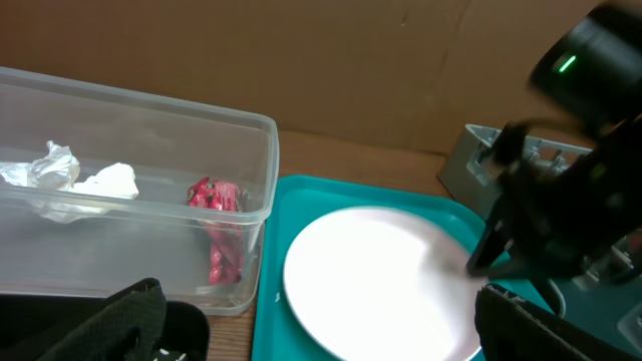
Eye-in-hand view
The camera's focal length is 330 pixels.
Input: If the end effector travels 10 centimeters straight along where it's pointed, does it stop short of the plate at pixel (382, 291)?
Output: yes
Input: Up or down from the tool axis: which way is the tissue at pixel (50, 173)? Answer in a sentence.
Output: Move down.
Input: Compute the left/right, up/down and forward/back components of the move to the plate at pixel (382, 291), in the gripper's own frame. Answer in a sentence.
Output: It's 6.0 centimeters to the right, 16.4 centimeters down and 16.8 centimeters forward.
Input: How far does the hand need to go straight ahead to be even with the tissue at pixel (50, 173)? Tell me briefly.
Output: 16.0 centimeters.
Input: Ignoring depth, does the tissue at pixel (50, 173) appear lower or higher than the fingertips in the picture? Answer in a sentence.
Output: The tissue at pixel (50, 173) is higher in the picture.
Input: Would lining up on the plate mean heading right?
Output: yes
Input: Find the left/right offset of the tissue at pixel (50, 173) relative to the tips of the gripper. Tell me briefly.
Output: Roughly 21.4 centimeters to the left.
